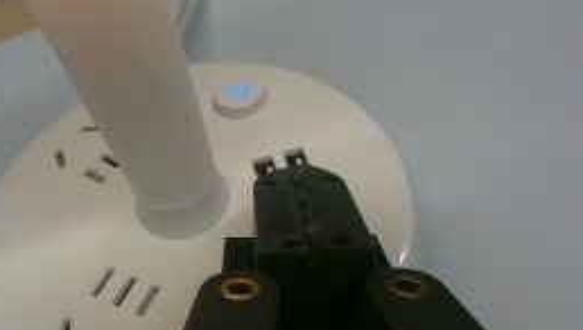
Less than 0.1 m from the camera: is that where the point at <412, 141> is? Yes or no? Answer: No
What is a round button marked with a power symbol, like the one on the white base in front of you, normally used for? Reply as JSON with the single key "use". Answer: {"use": "turning a device on or off"}
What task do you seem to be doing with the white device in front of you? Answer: Probably plugging into or pressing something on its base
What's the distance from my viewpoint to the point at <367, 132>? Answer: 0.138 m
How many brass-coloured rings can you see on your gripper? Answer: Two rings
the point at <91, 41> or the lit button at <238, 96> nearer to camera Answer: The point at <91, 41>
